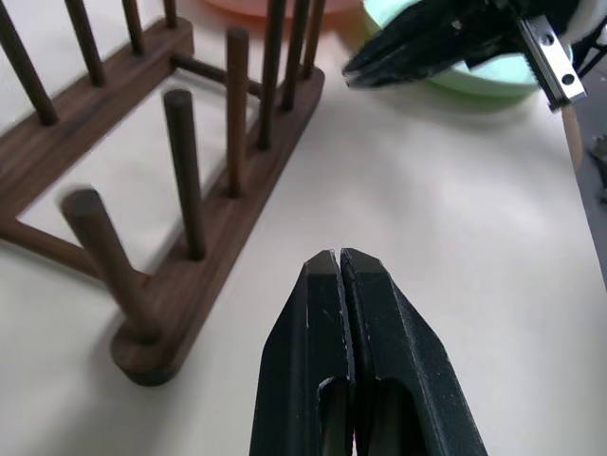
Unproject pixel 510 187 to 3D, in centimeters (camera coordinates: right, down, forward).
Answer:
(14.8, -3.2, 26.5)

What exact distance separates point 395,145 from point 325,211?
8.5 cm

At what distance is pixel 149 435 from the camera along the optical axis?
0.140 meters

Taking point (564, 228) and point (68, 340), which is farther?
point (564, 228)

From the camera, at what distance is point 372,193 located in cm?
23.5

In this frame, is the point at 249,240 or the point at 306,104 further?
the point at 306,104

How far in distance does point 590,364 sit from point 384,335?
197 millimetres

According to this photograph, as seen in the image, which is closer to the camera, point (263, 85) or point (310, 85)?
point (263, 85)

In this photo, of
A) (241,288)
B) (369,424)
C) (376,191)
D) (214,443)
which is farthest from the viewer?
(376,191)

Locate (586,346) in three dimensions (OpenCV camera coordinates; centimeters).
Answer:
(15.5, 6.3, 20.2)

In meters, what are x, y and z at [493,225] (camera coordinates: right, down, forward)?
(0.123, -0.004, 0.241)

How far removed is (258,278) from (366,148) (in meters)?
0.127

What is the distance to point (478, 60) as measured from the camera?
0.214 m

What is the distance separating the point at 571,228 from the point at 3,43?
345 millimetres

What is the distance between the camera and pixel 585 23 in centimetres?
18.6

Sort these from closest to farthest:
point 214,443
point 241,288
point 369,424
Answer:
point 369,424, point 214,443, point 241,288

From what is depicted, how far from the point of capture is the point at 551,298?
216 mm

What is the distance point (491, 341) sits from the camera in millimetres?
192

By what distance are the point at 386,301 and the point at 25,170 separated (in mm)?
196

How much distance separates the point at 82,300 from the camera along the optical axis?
163 mm

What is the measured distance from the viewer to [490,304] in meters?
0.205

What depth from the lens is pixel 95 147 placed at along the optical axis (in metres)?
0.216

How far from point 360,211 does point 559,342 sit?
12.9 cm
